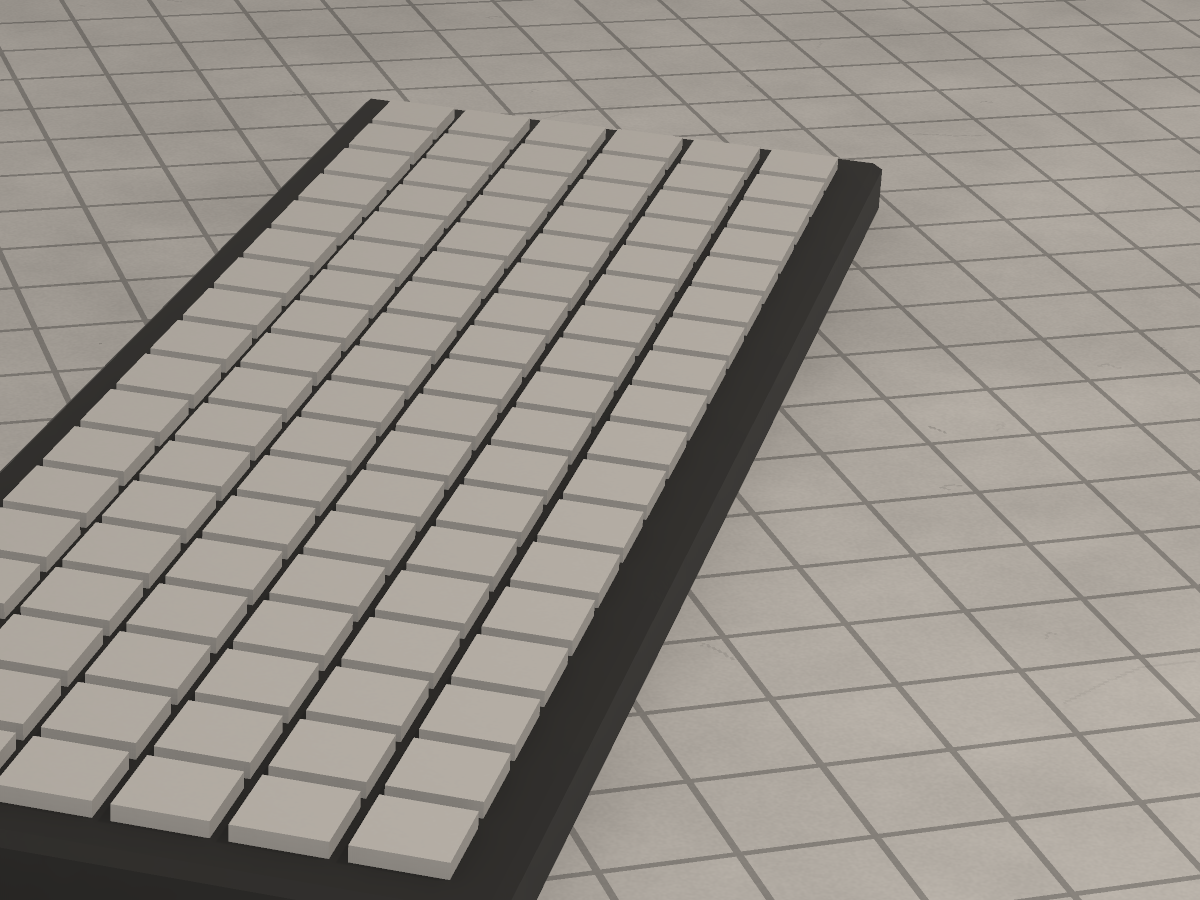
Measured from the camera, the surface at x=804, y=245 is 76.6 cm away.
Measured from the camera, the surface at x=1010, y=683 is 60.9 cm away.
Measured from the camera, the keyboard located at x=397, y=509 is 62.2 cm away.
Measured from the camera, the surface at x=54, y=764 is 53.1 cm away.
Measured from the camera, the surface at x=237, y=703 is 55.4 cm away.
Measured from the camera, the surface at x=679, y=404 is 67.3 cm away.
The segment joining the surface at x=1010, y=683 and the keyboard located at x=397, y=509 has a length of 11.5 cm.
